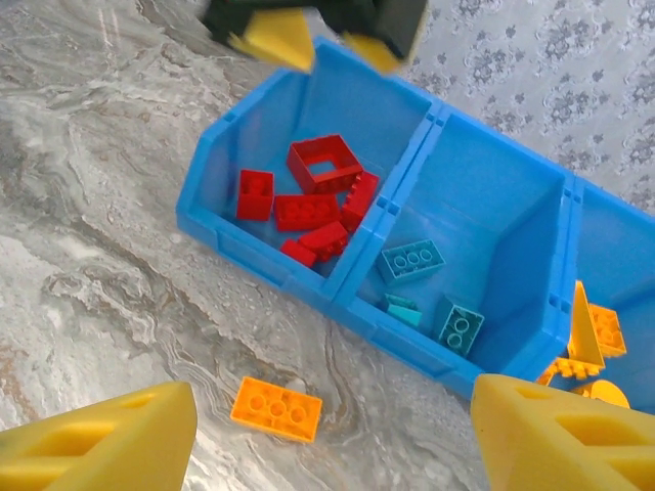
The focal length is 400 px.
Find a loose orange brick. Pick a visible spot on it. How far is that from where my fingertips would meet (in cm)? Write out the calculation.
Where the fingertips would meet: at (333, 397), depth ~ 9.3 cm
Loose orange brick: at (275, 408), depth ~ 30.0 cm
Forward = object depth - fingertip depth = 30.0 - 9.3 = 20.7 cm
Right of the fingertips ~ -4.1 cm
Down from the fingertips ~ 8.7 cm
Distance = sqrt(forward**2 + right**2 + down**2) = sqrt(20.7**2 + (-4.1)**2 + 8.7**2) = 22.8 cm
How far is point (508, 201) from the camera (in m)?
0.45
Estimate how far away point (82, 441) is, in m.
0.07
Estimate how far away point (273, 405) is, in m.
0.30
